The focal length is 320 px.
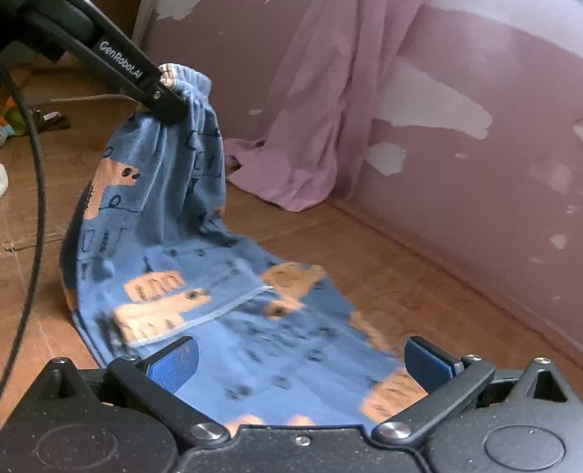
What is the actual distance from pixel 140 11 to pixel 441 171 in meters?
1.248

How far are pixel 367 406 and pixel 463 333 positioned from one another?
19.6cm

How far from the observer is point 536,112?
38.0 cm

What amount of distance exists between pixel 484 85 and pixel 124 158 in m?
0.538

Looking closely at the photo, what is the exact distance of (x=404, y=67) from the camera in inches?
19.95

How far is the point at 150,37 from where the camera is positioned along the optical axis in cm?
100.1

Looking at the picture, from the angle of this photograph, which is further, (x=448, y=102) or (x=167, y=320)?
(x=448, y=102)

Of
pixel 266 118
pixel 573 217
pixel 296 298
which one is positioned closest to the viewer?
pixel 296 298

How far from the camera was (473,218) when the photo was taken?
483mm

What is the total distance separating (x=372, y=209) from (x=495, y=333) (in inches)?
12.97

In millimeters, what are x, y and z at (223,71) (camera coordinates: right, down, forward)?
(-187, -455, 778)

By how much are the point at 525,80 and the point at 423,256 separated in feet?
1.186

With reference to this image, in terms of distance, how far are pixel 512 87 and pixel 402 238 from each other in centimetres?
33.4

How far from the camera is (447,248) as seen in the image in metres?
0.518

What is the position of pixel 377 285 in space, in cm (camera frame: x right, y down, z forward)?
(10.0, 5.7, 36.0)

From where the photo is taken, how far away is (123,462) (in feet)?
0.129

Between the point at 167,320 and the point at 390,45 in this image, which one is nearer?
the point at 167,320

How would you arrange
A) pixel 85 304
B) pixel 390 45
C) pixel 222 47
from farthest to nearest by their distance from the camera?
1. pixel 222 47
2. pixel 390 45
3. pixel 85 304

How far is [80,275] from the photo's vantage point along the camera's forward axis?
20.0 centimetres

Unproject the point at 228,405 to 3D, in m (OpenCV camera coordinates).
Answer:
(-0.040, 0.105, 0.176)

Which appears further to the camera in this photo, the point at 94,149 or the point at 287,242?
the point at 94,149

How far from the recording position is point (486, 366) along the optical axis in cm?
7.6

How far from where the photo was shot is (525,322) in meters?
0.370
